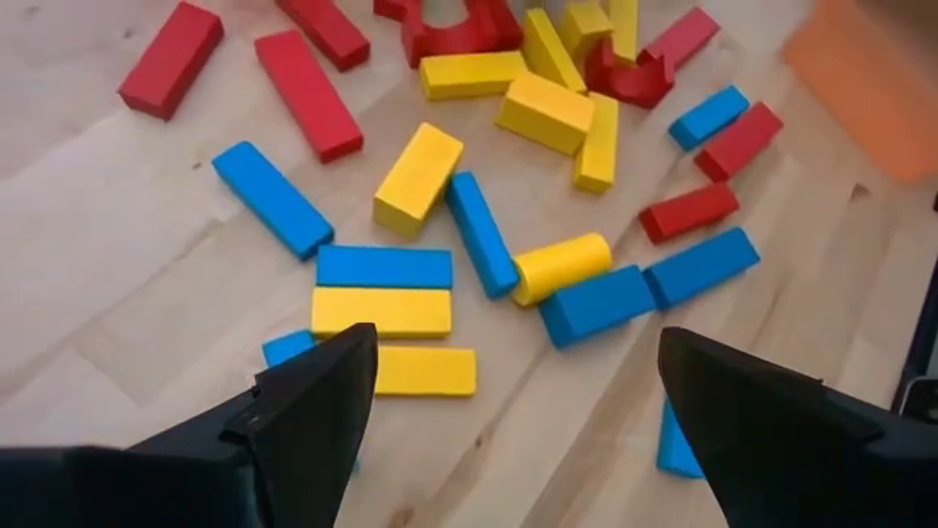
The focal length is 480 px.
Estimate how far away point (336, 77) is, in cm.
32.0
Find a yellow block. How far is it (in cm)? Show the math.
Pixel: (412, 188)
Edges: (390, 226), (442, 133)
Size in the image = √((442 − 390)² + (226 − 133)²) = 107 px
Physical size ≈ 6.6 cm
Distance = focal length × physical size / size in the image = 480 × 6.6 / 107 = 29.6 cm
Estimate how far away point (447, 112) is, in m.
0.333
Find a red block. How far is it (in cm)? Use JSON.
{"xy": [161, 78], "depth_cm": 27.6}
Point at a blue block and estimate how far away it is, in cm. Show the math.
Pixel: (249, 173)
Edges: (227, 151), (318, 246)
Size in the image = √((318 − 227)² + (246 − 151)²) = 132 px
Physical size ≈ 7.7 cm
Distance = focal length × physical size / size in the image = 480 × 7.7 / 132 = 28.0 cm
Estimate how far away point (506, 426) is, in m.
0.272
